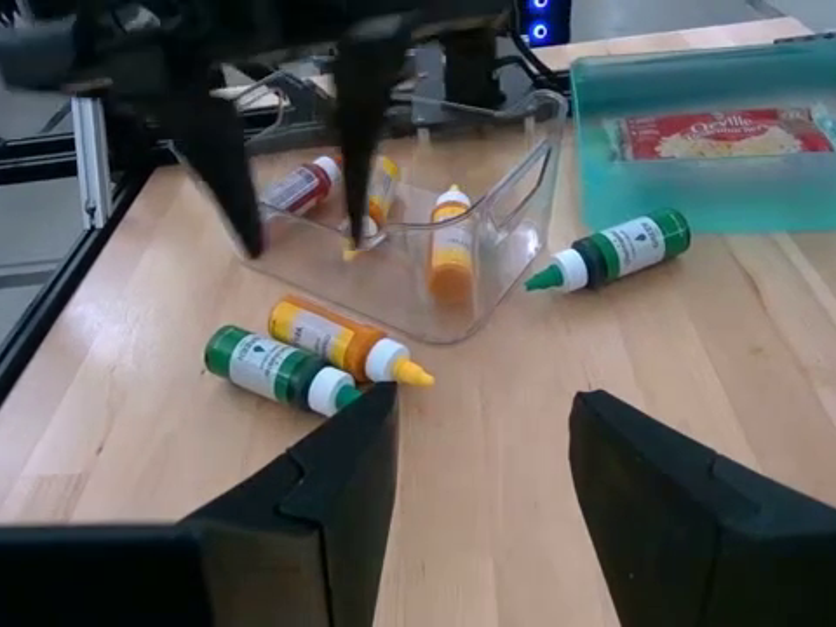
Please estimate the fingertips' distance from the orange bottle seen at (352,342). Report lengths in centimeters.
roughly 24.0 cm
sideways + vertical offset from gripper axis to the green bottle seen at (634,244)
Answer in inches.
right 4.8 in, down 1.4 in
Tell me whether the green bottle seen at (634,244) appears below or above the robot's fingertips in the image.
above
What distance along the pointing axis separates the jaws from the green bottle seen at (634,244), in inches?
roughly 10.9 in
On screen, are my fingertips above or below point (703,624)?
above
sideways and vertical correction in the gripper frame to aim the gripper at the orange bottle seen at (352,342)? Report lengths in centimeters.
left 6.2 cm, down 8.2 cm
